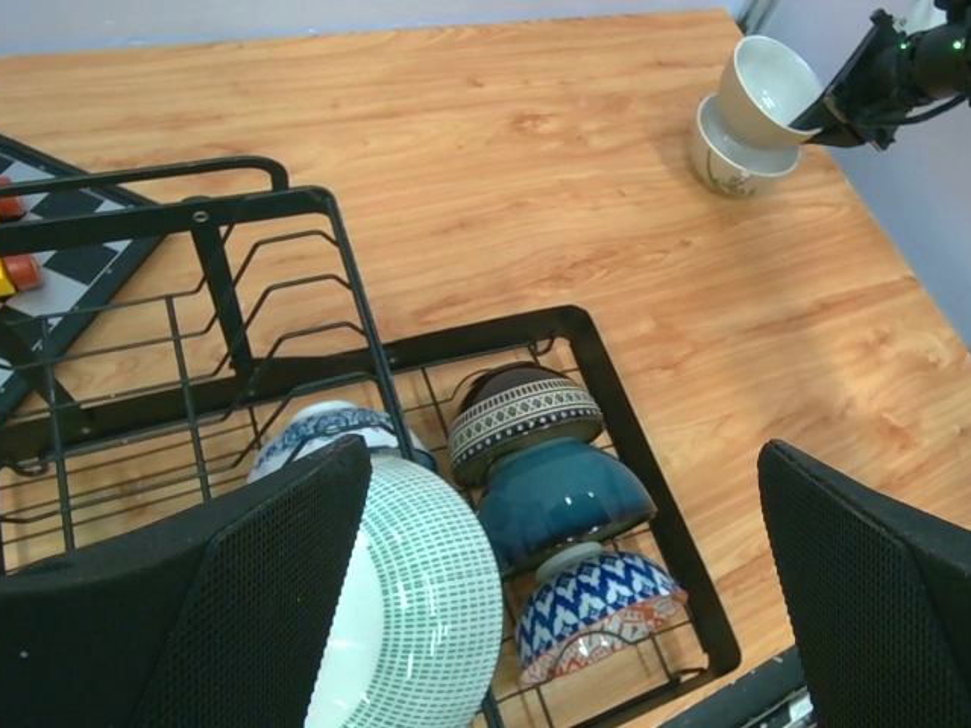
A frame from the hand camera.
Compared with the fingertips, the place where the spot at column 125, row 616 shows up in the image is lower.
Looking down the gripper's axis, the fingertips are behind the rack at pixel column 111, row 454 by 0.153 meters.
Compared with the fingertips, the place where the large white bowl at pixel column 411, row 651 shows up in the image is lower.
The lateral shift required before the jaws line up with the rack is 0.312 meters left.
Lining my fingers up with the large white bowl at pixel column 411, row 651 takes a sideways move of 0.044 meters left.
